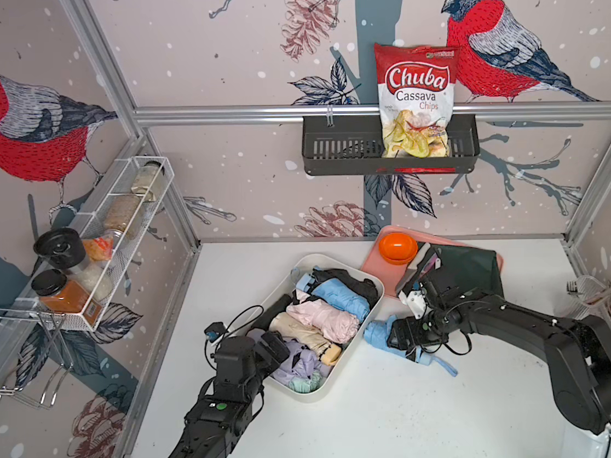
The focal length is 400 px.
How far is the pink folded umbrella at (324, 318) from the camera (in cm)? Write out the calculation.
Actual size ≈ 17.0 cm
Edges: (292, 303), (356, 334)
Apparent size = √((356 − 292)² + (334 − 303)²) = 71 px
Distance = focal length × actual size / apparent size = 400 × 17.0 / 71 = 95.8 cm
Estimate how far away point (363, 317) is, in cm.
95.3
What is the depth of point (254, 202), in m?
1.179
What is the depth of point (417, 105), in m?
0.842
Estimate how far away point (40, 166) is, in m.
0.718
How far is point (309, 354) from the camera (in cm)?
85.4
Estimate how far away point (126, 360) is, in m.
0.950
